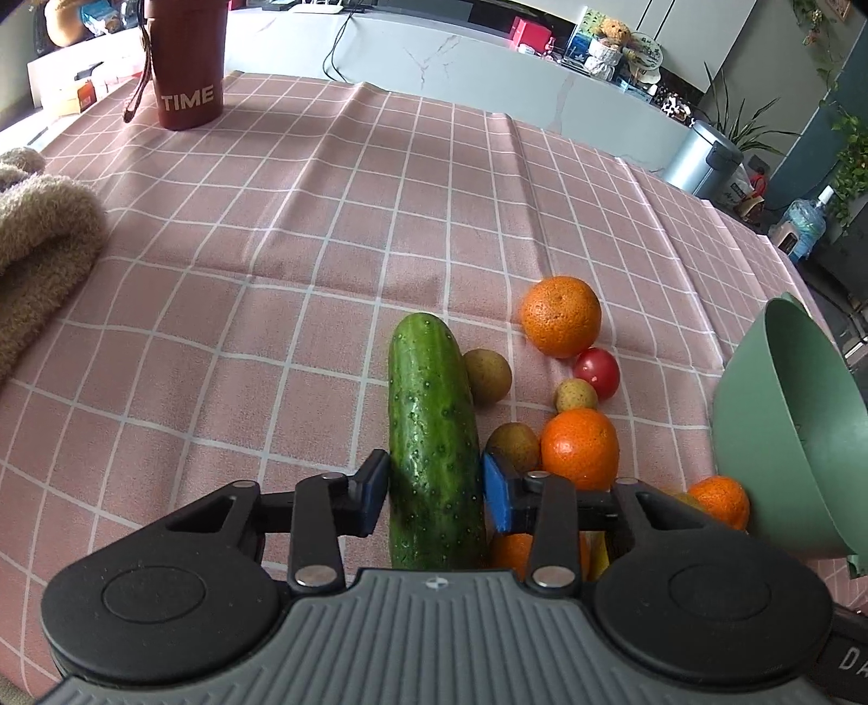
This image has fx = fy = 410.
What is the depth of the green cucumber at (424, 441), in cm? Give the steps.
True span ≈ 3.5 cm
Edge pixels: (389, 442), (479, 441)
Span in pixels = sqrt((479 - 389)^2 + (442 - 441)^2) = 90 px
Distance = focal length * true span / span in pixels = 410 * 3.5 / 90 = 15.9 cm
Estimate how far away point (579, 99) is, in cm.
130.7
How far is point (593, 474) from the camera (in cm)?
15.8
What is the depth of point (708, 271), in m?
0.356
